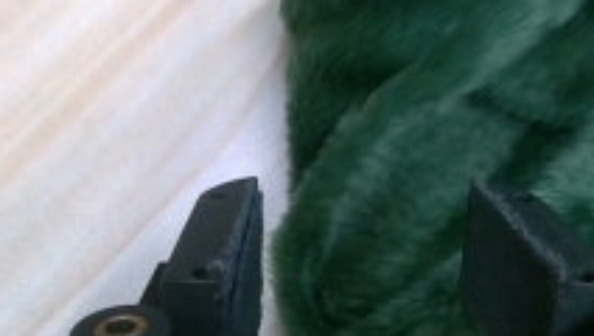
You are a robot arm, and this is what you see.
[request] What is the depth separation between pixel (x=474, y=121) and pixel (x=231, y=141), the farther of the two?
[reply] 2.5cm
[request] Q: distance between pixel (x=474, y=121) and pixel (x=63, y=281)?
[reply] 9.6cm
[request] Calculate the distance from pixel (x=231, y=141) to pixel (x=315, y=96).
[reply] 2.8cm
